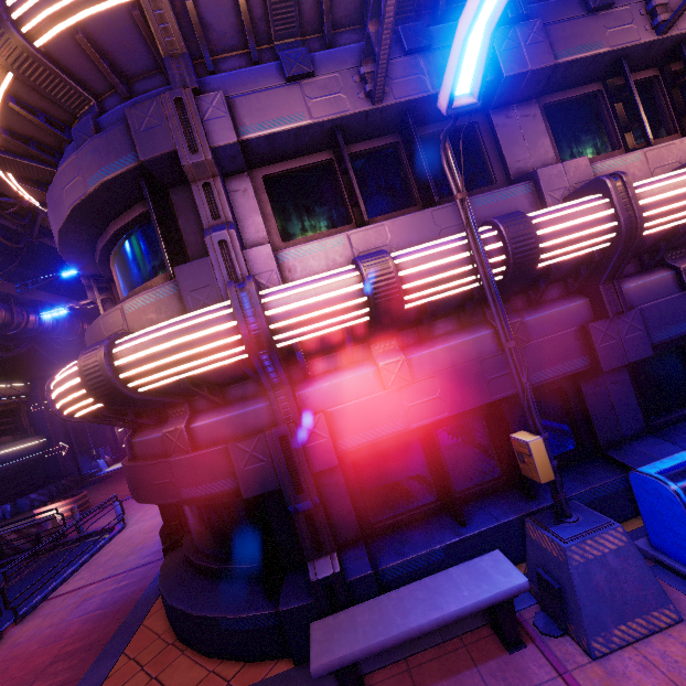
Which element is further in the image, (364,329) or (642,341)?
(642,341)

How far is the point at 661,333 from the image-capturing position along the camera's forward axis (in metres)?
5.52

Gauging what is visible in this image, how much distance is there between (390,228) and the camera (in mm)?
5211

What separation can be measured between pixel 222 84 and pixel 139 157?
1.62 m

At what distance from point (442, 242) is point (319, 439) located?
10.0 feet

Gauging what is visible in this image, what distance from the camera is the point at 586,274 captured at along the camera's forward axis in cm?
513

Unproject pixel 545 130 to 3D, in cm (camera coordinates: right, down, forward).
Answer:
(342, -359, 599)

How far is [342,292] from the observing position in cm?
421

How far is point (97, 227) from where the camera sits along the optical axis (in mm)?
5915

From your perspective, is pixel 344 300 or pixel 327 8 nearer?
pixel 344 300

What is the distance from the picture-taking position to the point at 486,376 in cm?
522

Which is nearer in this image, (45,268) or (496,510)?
(496,510)

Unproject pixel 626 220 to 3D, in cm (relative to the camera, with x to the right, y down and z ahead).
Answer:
(366, -158, 456)

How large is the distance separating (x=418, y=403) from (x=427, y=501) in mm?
1852

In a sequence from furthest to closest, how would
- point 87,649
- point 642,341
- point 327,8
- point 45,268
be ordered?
point 45,268
point 87,649
point 642,341
point 327,8

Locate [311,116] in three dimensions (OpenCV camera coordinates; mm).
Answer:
(-462, -3328, 5193)

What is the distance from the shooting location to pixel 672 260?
565 centimetres

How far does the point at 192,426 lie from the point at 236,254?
251 centimetres

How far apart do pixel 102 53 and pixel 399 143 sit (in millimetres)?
4416

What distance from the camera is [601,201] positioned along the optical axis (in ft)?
15.2

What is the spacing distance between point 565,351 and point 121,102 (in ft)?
25.0

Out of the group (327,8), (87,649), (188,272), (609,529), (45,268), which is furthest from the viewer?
(45,268)

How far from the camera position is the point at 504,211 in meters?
5.39
